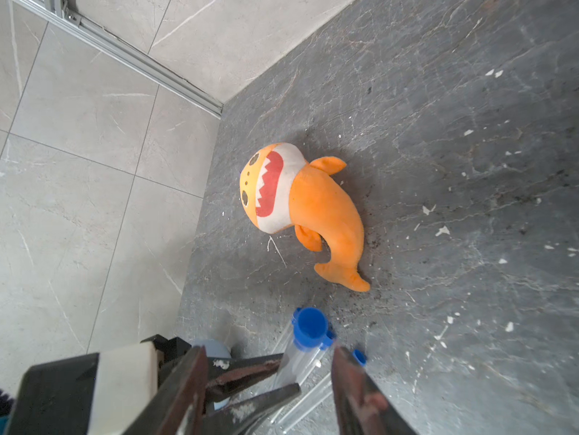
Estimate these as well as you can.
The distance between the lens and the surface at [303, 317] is 12 cm.
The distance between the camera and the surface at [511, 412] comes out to 18 cm.
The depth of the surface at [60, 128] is 53 cm.
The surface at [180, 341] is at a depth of 20 cm.
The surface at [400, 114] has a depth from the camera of 29 cm.
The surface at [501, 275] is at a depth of 20 cm.
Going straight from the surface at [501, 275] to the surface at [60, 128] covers 81 cm.
